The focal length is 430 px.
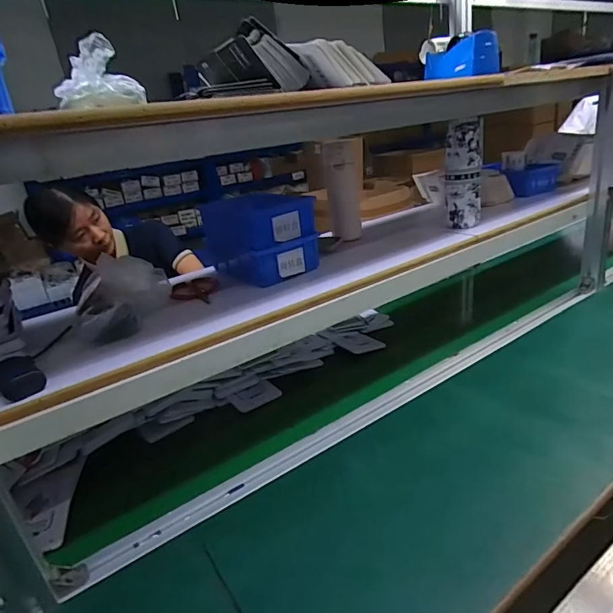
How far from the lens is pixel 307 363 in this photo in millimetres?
878

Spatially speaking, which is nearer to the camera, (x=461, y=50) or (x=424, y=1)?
(x=461, y=50)

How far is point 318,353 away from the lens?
2.948 ft

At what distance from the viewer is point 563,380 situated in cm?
72.3

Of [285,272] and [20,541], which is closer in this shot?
[20,541]

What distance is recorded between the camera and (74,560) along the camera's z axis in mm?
523

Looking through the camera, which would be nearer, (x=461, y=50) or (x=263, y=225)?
(x=263, y=225)

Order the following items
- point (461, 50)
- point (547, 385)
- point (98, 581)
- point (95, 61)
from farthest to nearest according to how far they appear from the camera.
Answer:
point (461, 50) → point (547, 385) → point (98, 581) → point (95, 61)

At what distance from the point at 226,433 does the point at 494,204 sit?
0.784m

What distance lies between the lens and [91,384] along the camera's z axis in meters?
0.477

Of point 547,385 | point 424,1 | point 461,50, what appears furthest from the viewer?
point 424,1

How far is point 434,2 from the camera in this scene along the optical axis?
3.526ft

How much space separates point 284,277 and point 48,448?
1.390ft

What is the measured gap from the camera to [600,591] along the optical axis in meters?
0.452

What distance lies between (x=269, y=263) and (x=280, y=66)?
271 mm

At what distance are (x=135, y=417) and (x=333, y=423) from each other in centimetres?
32.6

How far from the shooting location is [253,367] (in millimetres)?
861

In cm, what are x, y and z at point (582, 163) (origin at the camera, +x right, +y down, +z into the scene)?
(66.9, -34.7, 104.7)

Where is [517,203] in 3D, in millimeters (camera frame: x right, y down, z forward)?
(515, -250, 1052)

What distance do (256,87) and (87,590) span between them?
24.33 inches

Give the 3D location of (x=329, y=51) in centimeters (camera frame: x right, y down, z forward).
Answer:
(2.8, -31.4, 53.1)

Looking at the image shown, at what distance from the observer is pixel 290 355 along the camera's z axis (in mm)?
875

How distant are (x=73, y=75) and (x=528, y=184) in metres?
0.973
